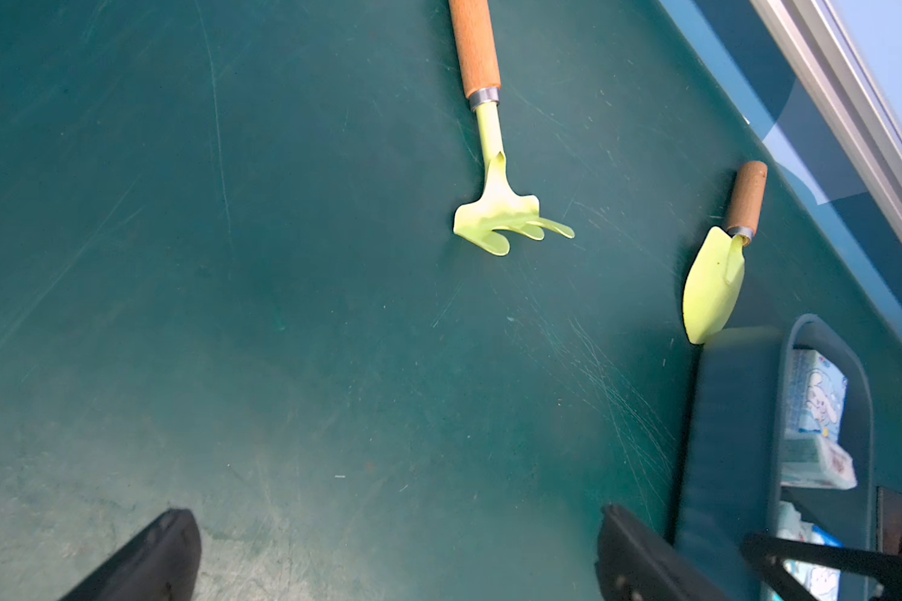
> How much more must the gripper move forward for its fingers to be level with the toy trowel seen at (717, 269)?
0.250 m
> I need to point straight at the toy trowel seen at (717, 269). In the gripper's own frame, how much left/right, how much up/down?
right by 0.272 m, then down by 0.061 m
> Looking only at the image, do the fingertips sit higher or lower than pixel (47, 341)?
lower
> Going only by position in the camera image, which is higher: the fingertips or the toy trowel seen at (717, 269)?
the toy trowel seen at (717, 269)
